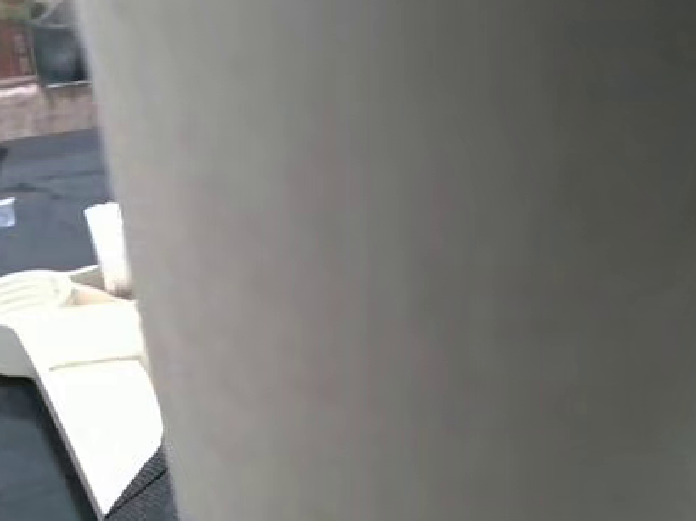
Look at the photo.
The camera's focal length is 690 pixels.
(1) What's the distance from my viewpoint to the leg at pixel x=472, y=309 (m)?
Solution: 0.044m.
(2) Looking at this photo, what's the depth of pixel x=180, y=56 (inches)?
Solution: Close to 1.7in.
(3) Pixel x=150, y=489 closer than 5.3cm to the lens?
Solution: No
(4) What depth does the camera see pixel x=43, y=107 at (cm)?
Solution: Roughly 102.5cm.
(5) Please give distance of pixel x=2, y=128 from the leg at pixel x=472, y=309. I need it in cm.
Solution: The distance is about 111.1cm.
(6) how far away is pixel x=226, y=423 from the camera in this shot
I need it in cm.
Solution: I'd say 5.2cm.
